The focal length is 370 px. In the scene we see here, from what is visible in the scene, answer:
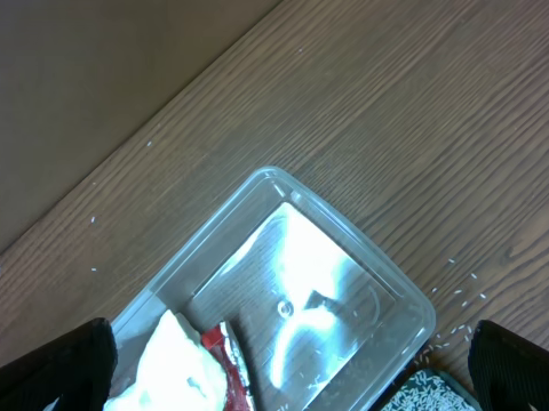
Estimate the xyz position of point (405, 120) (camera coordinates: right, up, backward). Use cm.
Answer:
(14.0, 9.1, -38.8)

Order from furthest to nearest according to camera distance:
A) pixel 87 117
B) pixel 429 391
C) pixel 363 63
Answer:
pixel 363 63 → pixel 87 117 → pixel 429 391

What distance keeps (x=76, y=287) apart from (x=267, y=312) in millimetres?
221

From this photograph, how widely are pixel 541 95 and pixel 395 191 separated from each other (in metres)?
0.181

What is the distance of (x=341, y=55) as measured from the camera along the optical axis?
0.412 meters

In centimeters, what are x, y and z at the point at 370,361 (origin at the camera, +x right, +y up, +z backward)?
(9.3, -15.1, -35.4)

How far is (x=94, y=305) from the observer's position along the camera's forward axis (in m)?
0.419

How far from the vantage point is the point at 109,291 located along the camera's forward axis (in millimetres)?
418

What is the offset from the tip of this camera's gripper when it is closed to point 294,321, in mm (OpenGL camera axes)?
(17, -83, -281)

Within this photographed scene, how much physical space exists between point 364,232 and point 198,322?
19.7 cm

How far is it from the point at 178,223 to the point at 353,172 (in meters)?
0.199

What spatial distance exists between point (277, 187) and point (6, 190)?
0.270 meters

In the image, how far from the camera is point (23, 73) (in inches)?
11.61

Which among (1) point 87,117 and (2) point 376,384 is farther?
(1) point 87,117

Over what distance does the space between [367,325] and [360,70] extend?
0.273 meters

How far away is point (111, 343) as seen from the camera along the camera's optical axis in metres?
0.097

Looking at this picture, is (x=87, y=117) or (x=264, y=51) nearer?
(x=87, y=117)

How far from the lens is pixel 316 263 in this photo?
38.2cm

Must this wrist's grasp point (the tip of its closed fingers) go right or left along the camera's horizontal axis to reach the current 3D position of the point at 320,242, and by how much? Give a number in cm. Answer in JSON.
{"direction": "right", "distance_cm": 4.5}

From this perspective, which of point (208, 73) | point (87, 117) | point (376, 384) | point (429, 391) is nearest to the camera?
point (376, 384)

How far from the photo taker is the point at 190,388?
13.60 inches

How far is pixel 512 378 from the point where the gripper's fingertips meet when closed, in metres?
0.050

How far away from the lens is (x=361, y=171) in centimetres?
38.7

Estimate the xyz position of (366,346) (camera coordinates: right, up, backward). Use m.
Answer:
(0.091, -0.139, -0.360)

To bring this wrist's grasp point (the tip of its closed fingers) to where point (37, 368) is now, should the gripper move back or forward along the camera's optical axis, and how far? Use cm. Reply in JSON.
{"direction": "back", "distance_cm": 2.5}

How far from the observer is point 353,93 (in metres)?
0.402

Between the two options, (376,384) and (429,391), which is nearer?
(376,384)
